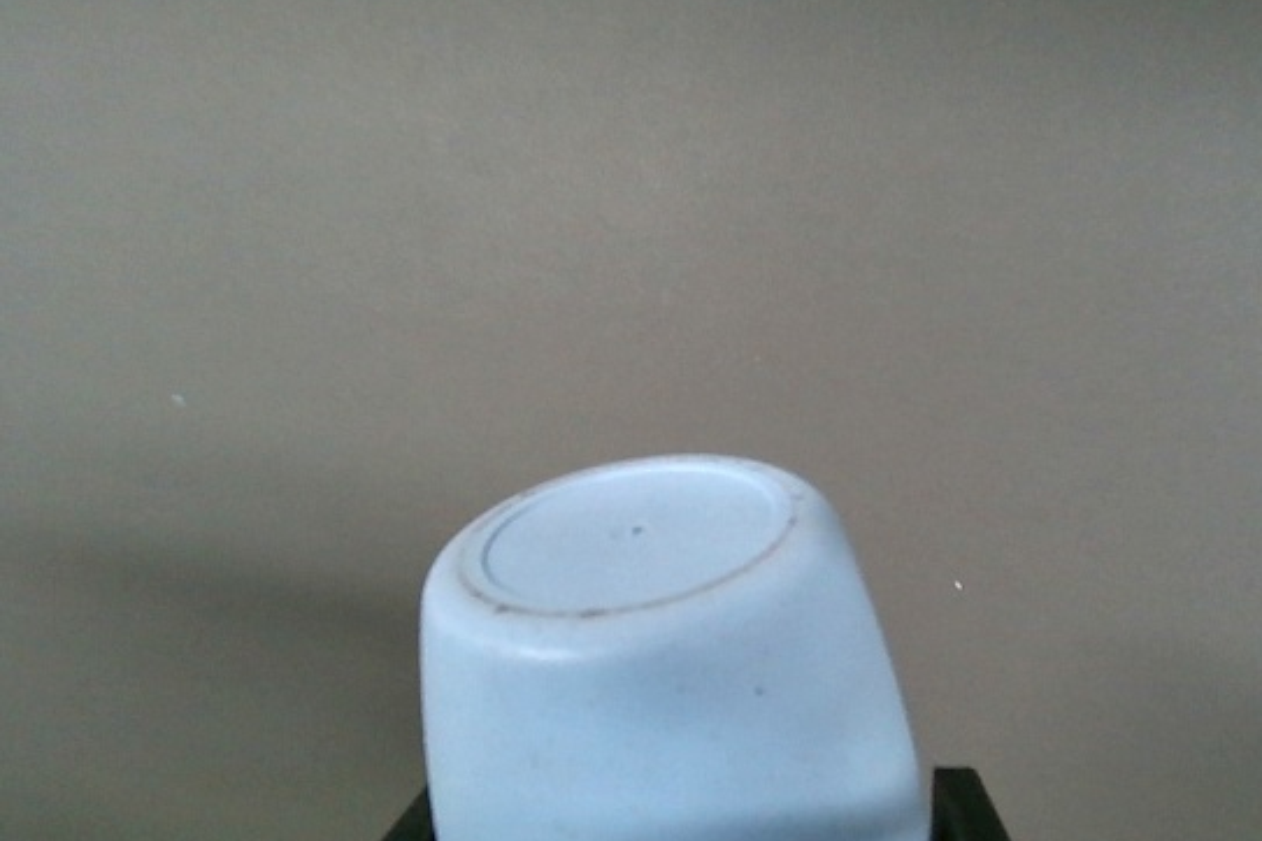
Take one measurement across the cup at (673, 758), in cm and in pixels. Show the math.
True size: about 6.9 cm
Endpoints: (428, 779), (910, 738)
Size in the image = sqrt((910 - 428)^2 + (779 - 738)^2) = 484 px
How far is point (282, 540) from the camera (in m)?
0.482
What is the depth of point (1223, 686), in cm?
39.9
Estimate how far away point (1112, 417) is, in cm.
39.6
